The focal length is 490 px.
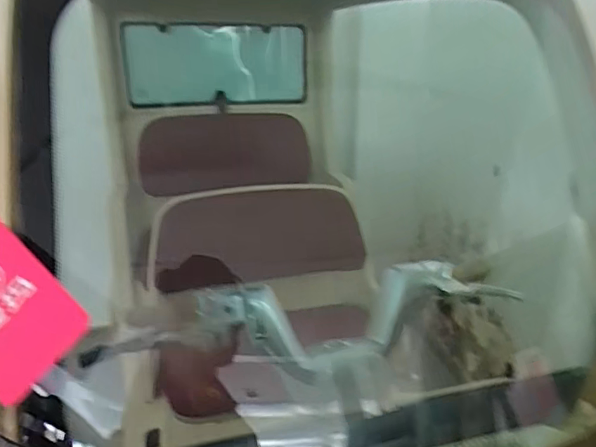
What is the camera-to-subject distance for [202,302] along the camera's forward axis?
0.743 meters

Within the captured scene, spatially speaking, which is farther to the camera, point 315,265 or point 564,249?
point 315,265

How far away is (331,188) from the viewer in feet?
4.864

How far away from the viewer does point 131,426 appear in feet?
4.379

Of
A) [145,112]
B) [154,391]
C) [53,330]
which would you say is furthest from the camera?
[145,112]

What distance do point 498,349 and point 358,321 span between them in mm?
693

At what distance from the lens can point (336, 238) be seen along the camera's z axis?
1.544 m

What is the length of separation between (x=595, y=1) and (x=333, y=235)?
921mm

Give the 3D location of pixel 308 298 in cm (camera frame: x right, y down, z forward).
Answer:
(3.7, 24.4, 159.5)

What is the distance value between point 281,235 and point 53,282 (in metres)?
1.143

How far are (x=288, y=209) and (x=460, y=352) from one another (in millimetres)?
991

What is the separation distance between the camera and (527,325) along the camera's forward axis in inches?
69.45

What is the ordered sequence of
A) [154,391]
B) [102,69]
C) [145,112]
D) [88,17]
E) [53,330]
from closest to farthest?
1. [53,330]
2. [154,391]
3. [88,17]
4. [102,69]
5. [145,112]

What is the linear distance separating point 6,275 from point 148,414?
974 millimetres

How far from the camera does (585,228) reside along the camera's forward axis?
1266 millimetres

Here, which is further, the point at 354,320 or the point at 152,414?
the point at 354,320

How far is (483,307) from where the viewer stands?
72.53 inches

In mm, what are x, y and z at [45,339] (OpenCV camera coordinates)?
(-232, 106, 457)

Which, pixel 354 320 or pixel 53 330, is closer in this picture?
pixel 53 330

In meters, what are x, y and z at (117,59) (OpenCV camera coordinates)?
(-0.751, -0.683, 2.059)

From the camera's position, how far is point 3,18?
1.825 ft

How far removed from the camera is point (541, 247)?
1.409 m

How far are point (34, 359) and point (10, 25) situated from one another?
1.210ft
